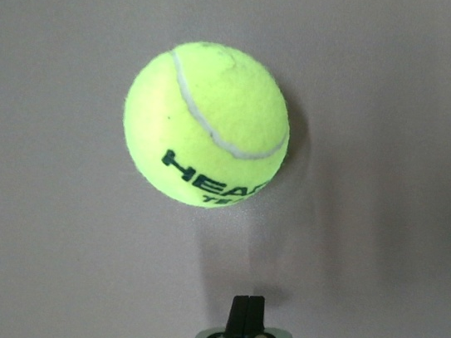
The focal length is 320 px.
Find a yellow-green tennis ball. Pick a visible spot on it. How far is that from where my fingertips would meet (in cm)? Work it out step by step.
Where the fingertips would meet: pixel (248, 314), depth: about 16.4 cm
Yellow-green tennis ball: pixel (205, 115), depth: about 10.3 cm
Forward = object depth - fingertip depth = 10.3 - 16.4 = -6.1 cm
Right of the fingertips: about -1.0 cm
Down from the fingertips: about -8.7 cm
Straight-line distance = sqrt(forward^2 + right^2 + down^2) = sqrt((-6.1)^2 + (-1.0)^2 + (-8.7)^2) = 10.7 cm
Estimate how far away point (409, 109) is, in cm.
15.1
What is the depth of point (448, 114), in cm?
15.0
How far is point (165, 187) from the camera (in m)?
0.117
